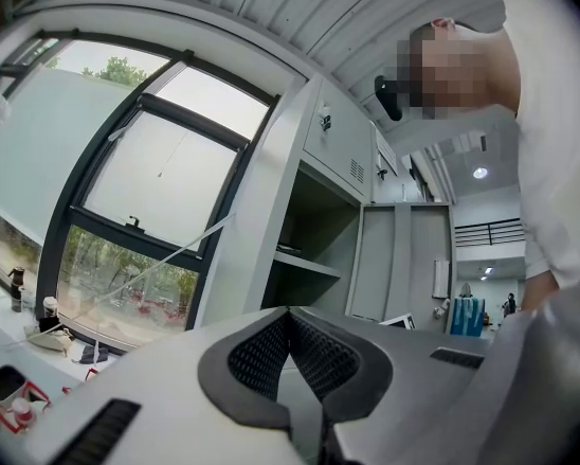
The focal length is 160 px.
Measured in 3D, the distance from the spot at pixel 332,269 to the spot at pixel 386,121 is 2042 millimeters.
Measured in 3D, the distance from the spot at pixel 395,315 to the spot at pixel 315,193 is 388 millimeters.
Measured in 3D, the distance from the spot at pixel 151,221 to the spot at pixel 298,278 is 823 millimeters.
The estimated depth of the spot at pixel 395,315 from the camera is 309 millimeters.
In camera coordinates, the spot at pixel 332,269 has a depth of 439 millimeters.
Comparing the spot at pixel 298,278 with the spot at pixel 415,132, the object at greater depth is the spot at pixel 415,132.
